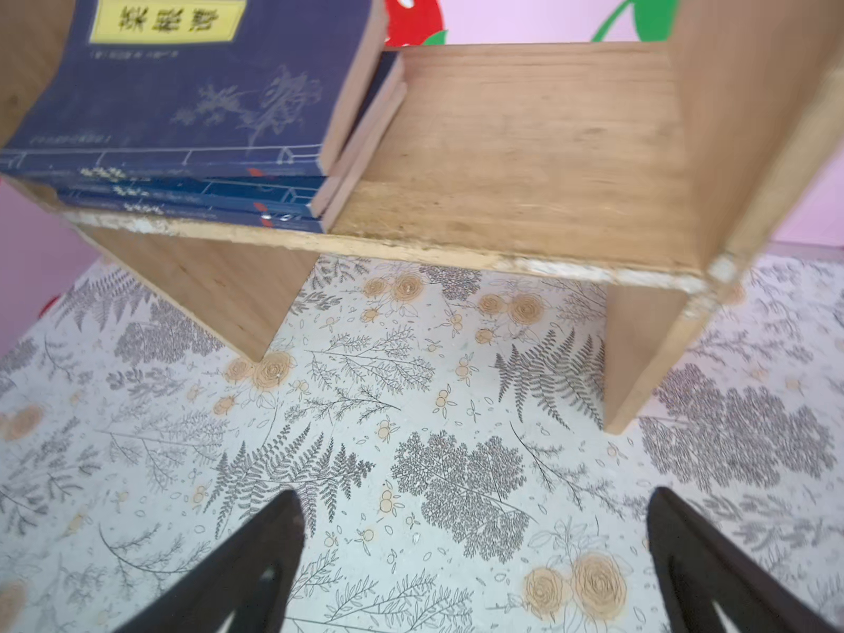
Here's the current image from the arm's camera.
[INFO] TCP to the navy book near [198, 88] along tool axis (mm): 156
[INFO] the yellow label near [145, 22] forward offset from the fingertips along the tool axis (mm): 195
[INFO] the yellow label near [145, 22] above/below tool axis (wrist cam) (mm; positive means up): 137
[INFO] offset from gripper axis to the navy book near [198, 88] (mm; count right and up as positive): (-151, 102)
